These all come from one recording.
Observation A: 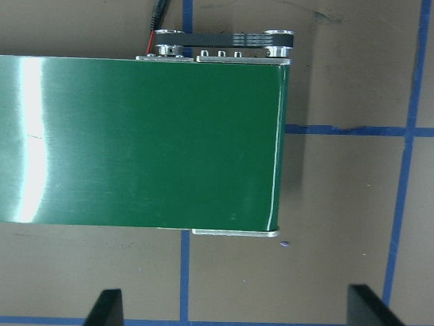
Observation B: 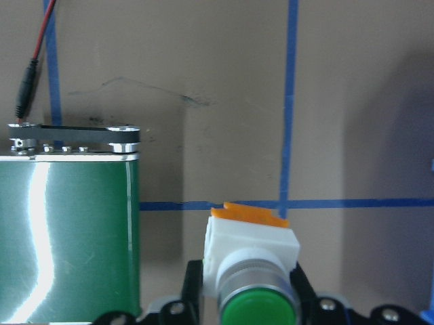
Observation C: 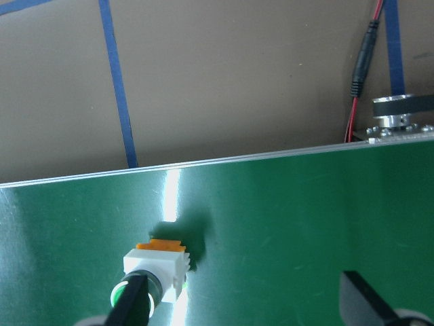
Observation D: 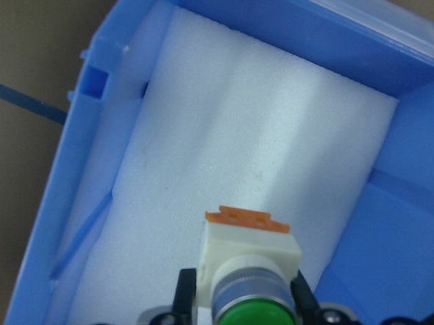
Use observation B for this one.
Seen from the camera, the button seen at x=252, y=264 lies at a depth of 0.136 m.
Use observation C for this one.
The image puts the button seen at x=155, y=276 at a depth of 0.219 m.
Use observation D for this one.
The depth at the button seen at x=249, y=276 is 0.134 m.
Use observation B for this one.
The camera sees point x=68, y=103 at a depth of 0.316 m.
